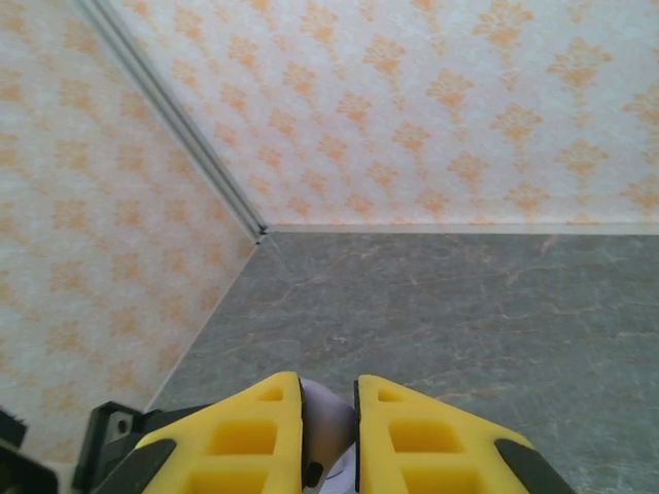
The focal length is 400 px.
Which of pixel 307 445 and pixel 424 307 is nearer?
pixel 307 445

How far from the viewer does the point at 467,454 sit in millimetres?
60

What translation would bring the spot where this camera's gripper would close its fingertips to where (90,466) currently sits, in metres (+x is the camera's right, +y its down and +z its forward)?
(-0.102, 0.058, 0.072)

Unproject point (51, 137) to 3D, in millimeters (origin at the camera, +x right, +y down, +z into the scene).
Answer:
(-425, -160, 601)

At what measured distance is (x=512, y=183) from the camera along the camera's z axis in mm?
576

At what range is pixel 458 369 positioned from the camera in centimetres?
48.3

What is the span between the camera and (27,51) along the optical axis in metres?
0.574

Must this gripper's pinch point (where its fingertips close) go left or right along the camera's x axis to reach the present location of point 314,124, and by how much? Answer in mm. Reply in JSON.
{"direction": "left", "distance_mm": 31}

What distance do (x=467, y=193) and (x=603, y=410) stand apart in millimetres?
339

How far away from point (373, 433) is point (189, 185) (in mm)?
808

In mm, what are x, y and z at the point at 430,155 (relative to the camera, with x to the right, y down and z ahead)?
(145, -131, 601)

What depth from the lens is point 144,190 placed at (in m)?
0.723

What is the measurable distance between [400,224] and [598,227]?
0.991 feet

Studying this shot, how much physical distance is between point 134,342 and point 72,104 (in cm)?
40.8

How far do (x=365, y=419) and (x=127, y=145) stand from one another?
2.463ft

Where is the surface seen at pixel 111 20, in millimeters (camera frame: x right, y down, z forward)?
(-362, -365, 650)

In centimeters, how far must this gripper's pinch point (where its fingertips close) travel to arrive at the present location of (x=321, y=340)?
52.2

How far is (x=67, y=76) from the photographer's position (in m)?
0.617

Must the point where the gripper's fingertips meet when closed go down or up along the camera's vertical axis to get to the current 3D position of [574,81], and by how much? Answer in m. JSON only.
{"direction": "up", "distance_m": 0.216}

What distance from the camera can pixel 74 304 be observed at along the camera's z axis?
632 millimetres

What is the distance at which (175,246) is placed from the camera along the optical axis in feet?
2.557

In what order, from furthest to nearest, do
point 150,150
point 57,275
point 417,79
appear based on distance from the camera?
1. point 150,150
2. point 57,275
3. point 417,79

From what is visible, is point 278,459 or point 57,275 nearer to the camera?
point 278,459

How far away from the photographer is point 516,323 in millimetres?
495

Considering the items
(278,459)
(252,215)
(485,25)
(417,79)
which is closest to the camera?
(278,459)

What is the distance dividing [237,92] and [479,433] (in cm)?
69.4

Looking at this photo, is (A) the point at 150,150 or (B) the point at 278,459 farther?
(A) the point at 150,150
